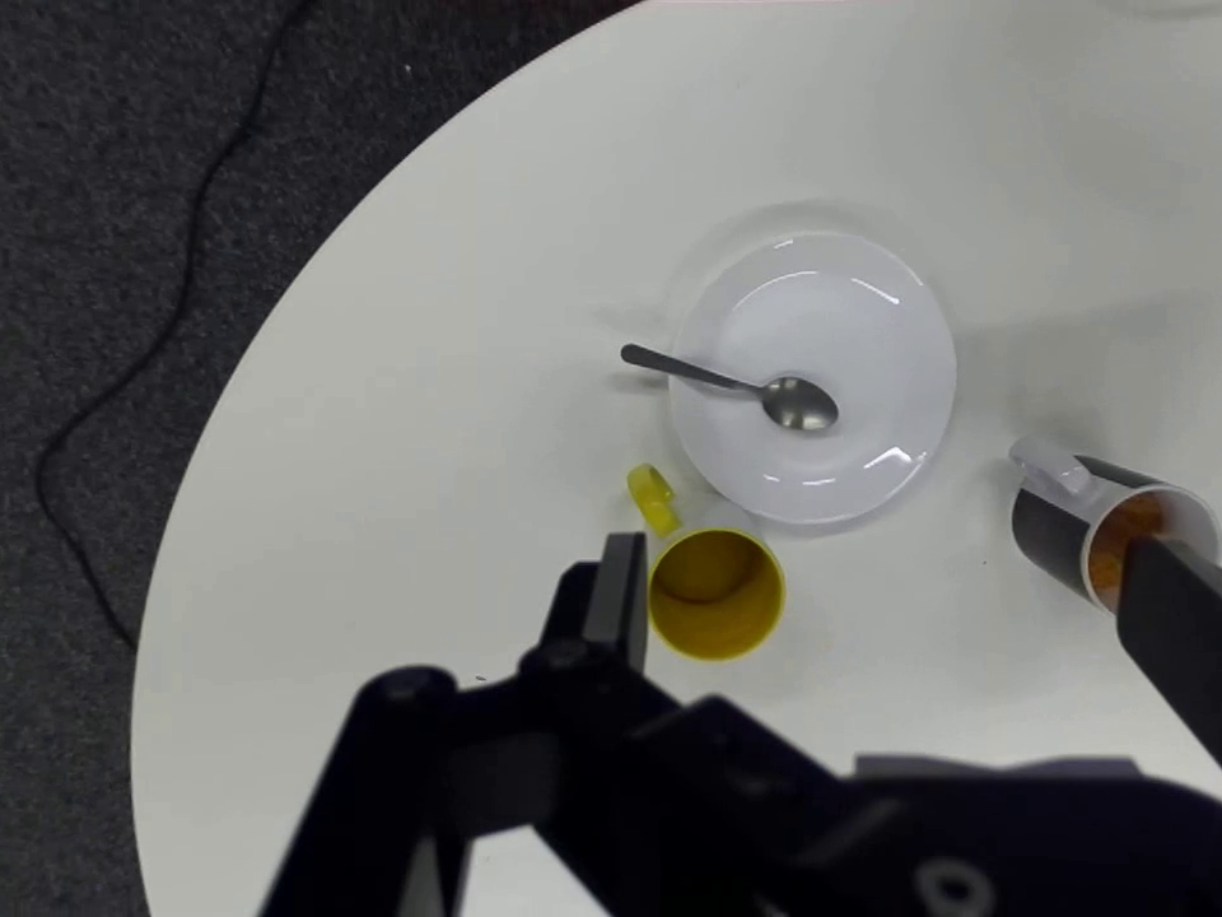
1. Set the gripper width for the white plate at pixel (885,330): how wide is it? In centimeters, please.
Around 19.1 cm
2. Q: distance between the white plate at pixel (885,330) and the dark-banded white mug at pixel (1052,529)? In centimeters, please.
Around 16.6 cm
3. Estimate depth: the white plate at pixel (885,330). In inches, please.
Around 22.6 in
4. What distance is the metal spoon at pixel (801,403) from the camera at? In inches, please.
Around 22.7 in
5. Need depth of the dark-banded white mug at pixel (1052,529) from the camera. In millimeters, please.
Around 555 mm
